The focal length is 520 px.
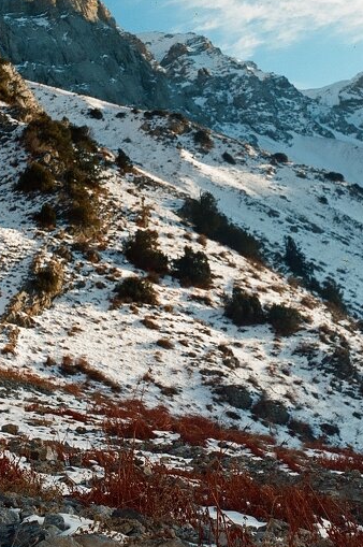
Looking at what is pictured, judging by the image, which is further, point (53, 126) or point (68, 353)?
point (53, 126)

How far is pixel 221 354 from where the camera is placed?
19129 mm

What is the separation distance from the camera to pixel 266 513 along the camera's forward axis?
4.83 metres

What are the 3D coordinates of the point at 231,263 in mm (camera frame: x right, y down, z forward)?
(2483, -498, 25890)

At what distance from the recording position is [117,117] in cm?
5003

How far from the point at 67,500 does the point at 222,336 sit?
15807mm

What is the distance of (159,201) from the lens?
29.9 metres

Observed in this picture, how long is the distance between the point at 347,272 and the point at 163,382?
19037mm

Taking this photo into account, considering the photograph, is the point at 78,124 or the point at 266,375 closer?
the point at 266,375

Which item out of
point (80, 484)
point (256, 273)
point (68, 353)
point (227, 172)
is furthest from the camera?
point (227, 172)

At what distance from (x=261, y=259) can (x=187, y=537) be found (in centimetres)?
2559

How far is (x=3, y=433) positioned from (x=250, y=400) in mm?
10304

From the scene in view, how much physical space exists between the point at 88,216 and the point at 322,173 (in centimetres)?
4000

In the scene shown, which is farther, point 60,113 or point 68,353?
point 60,113

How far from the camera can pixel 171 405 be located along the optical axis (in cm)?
1592

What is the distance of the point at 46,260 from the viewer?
20014 mm

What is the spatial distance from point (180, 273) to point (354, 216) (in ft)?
95.0

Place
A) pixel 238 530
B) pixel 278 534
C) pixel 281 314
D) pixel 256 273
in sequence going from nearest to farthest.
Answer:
pixel 238 530, pixel 278 534, pixel 281 314, pixel 256 273

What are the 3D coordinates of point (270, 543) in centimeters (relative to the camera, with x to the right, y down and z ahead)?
(66, 198, 407)

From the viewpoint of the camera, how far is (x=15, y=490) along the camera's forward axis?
502 centimetres

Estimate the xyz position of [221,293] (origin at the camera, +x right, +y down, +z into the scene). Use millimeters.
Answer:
(1773, 862, 22987)

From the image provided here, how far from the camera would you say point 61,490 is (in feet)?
16.8

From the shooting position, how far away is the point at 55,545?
292 centimetres
